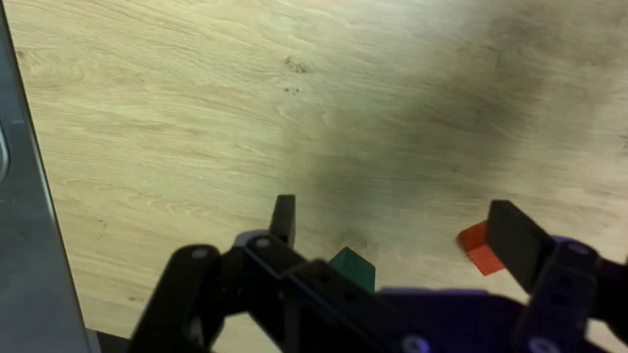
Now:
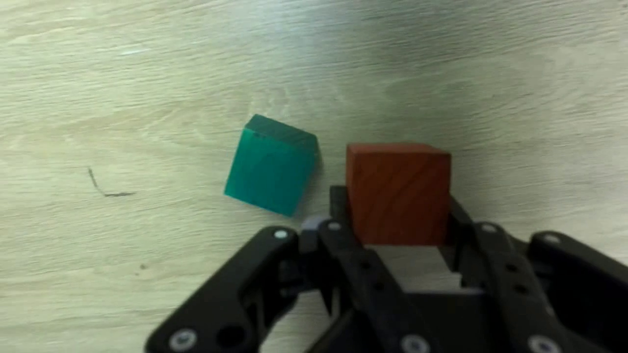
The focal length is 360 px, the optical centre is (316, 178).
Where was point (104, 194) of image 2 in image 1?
hidden
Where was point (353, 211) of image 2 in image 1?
moved
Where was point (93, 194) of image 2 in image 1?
hidden
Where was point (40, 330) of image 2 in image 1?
hidden
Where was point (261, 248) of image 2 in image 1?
on the gripper
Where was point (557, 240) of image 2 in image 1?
on the gripper
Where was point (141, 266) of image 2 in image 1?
hidden
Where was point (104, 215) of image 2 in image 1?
hidden
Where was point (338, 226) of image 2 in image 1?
on the gripper
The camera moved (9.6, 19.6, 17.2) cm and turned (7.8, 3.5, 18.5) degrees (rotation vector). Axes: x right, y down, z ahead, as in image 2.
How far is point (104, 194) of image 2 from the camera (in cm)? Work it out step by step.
Same point in image 1: hidden, so can't triangulate
Depth ~ 29.1 cm
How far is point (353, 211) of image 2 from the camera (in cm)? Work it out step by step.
Same point in image 1: it moved, so can't triangulate
Depth ~ 14.3 cm
